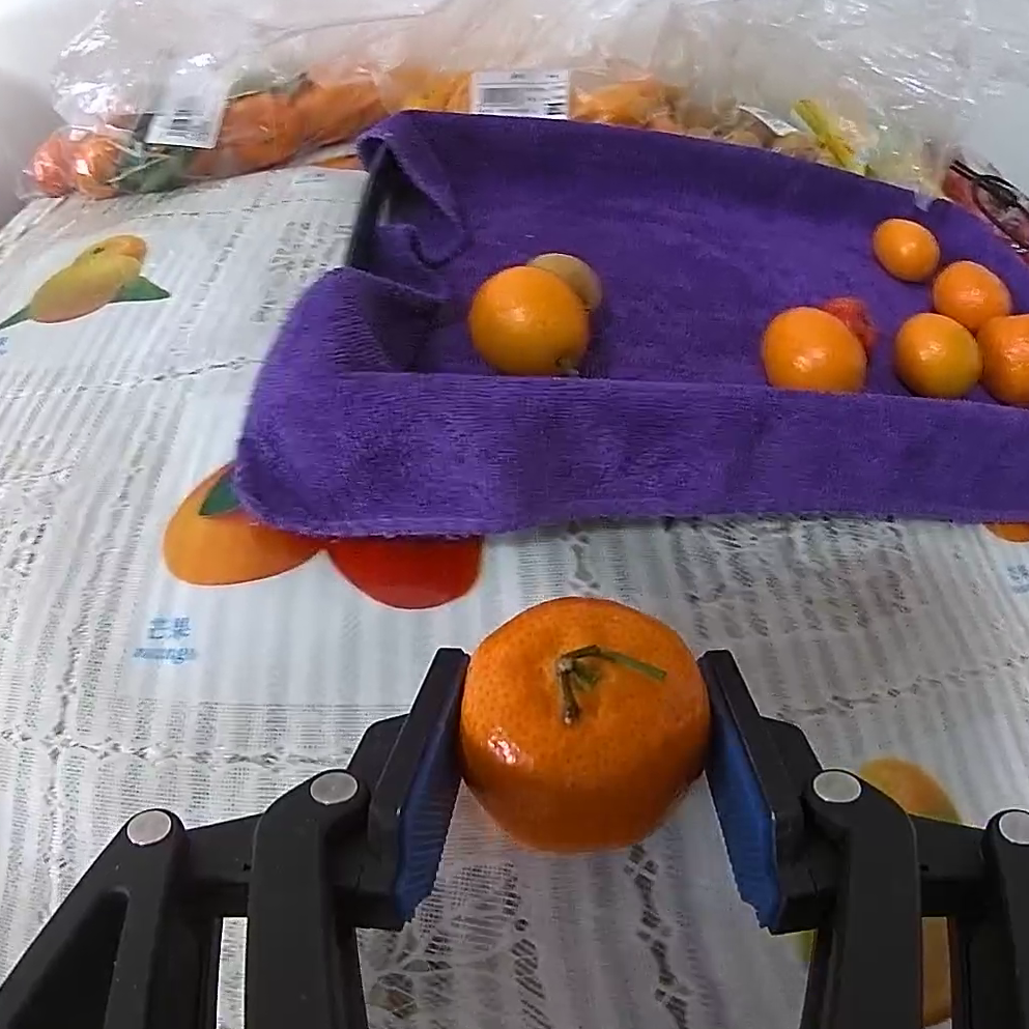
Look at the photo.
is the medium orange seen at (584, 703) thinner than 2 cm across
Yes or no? no
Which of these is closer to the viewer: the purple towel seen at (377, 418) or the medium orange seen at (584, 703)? Should be the medium orange.
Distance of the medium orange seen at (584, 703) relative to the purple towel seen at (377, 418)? Around 7.3 cm.
